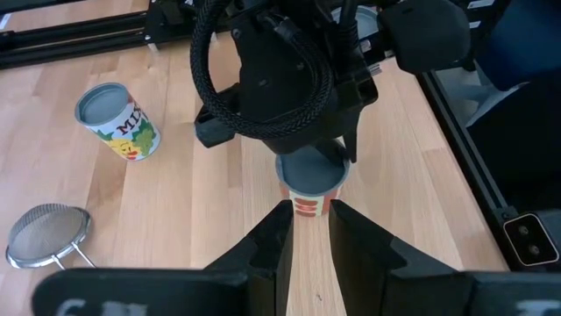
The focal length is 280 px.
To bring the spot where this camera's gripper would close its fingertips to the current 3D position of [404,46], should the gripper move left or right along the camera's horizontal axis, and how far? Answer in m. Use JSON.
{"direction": "right", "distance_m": 0.059}

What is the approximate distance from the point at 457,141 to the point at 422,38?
0.810 ft

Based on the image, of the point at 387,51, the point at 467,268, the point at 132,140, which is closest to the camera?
the point at 387,51

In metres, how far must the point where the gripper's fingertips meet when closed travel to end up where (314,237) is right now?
0.174

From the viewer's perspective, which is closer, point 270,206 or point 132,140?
point 270,206

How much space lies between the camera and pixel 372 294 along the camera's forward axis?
6.5cm

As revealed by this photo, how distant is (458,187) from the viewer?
13.13 inches

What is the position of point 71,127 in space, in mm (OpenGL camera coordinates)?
(-325, 50, -432)

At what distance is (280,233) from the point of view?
0.076m

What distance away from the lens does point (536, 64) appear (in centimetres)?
72.7

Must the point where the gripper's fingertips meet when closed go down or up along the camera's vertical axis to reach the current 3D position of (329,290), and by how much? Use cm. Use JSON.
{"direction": "down", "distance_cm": 9.6}

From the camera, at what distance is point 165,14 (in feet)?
1.544

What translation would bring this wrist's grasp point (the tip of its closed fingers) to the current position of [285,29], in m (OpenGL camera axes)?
(-0.009, 0.087, -0.037)

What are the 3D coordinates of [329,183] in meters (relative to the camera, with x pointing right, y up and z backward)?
(0.038, -0.019, -0.236)

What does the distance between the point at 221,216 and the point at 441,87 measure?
0.346m

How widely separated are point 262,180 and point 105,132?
19.5 centimetres

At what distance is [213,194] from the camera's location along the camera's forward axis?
13.98 inches

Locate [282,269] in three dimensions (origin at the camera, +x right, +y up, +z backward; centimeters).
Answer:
(0.0, -2.6, -6.7)

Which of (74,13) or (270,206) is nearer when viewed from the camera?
(270,206)

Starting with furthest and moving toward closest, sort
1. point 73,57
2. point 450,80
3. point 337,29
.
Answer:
point 450,80 → point 73,57 → point 337,29

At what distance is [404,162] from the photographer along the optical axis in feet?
0.990

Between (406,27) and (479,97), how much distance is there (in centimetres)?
135.6

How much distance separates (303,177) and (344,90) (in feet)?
0.386

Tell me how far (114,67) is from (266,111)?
0.469 metres

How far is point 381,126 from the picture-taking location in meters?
0.326

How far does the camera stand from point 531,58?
739 millimetres

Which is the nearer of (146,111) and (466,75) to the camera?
(146,111)
